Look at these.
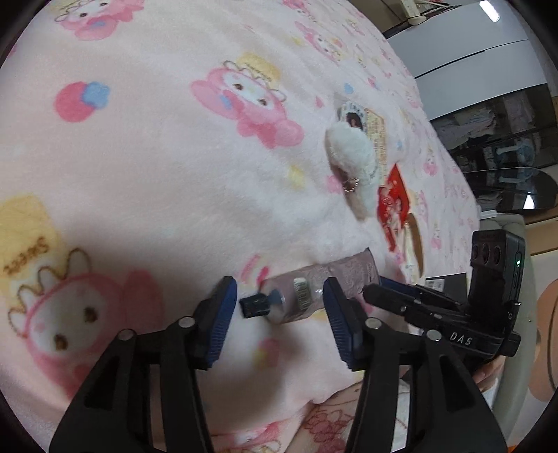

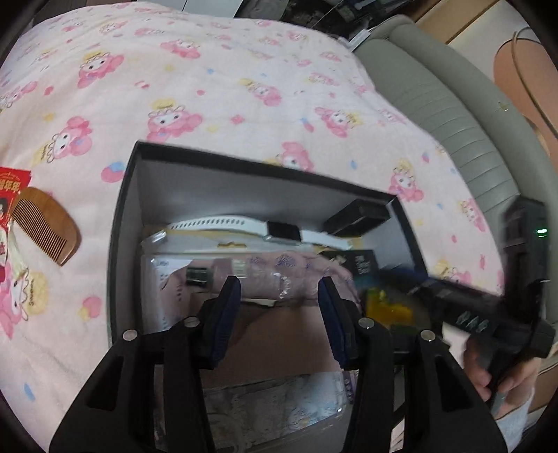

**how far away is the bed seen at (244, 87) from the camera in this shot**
336 millimeters

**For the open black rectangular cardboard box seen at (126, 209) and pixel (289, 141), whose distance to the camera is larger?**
pixel (289, 141)

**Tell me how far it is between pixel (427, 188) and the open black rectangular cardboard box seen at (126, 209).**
473 millimeters

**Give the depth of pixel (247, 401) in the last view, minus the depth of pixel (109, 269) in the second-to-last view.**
49 millimeters

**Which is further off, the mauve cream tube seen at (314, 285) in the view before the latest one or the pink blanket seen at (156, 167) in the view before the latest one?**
the mauve cream tube

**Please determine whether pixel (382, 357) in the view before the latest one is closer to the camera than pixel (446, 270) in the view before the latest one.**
yes

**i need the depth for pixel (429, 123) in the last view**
543 millimeters

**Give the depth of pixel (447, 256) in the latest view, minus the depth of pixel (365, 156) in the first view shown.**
107 millimeters

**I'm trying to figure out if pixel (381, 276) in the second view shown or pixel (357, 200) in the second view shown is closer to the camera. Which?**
pixel (381, 276) in the second view shown

